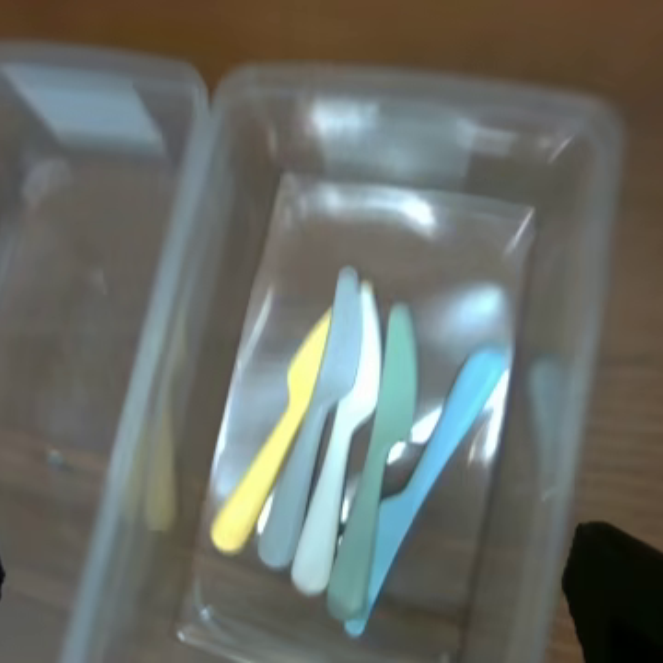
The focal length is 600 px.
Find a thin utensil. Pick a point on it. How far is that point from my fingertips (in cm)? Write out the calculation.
Where the fingertips would meet: pixel (273, 548), depth ≈ 9.5 cm
Thin utensil: pixel (343, 347), depth ≈ 35.3 cm
Ahead = object depth - fingertip depth = 35.3 - 9.5 = 25.8 cm
Right of the fingertips ≈ 4.1 cm
Down from the fingertips ≈ -2.4 cm
Total distance = sqrt(ahead^2 + right^2 + down^2) = sqrt(25.8^2 + 4.1^2 + (-2.4)^2) = 26.2 cm
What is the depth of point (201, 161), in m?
0.292
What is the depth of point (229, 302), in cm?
38.0
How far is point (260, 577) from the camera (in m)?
0.345
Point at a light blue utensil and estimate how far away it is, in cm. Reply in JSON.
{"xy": [487, 365], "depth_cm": 33.3}
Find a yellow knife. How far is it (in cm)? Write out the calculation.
Position in the image: (232, 527)
Opposite edges: (221, 551), (327, 334)
Size in pixels = sqrt((327 - 221)^2 + (551 - 334)^2) = 242 px
True size ≈ 14.2 cm
Distance from the camera = focal length * true size / size in pixels = 600 * 14.2 / 242 = 35.2 cm
